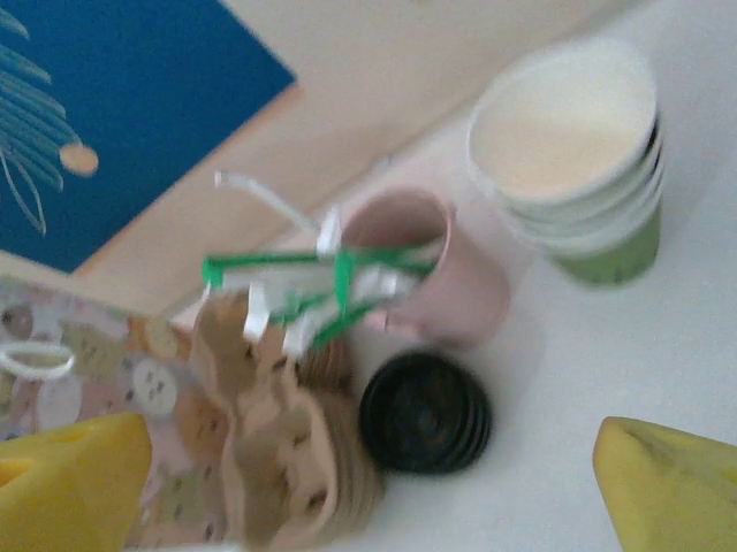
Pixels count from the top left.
Compute the depth of the spot at pixel 80,176 in camera coordinates. In mm, please.
Answer:
481 millimetres
Give me the range from the camera to the spot at pixel 323,528. In mm, please.
Answer:
293 millimetres
Is it the spot at pixel 389,28 or the takeout coffee cup at 570,161 that's farther from the camera?
Answer:
the spot at pixel 389,28
How far does the spot at pixel 584,497 lie from the point of view of this shot (mm)?
Answer:
288 millimetres
please estimate depth for the black lid at 425,412
In mm, please.
Answer:
338 millimetres
How far back from the lens is the spot at pixel 197,419 (mm)?
Answer:
382 millimetres
In this picture, how far from the camera is the spot at pixel 291,510 (mm)?
Answer:
355 millimetres
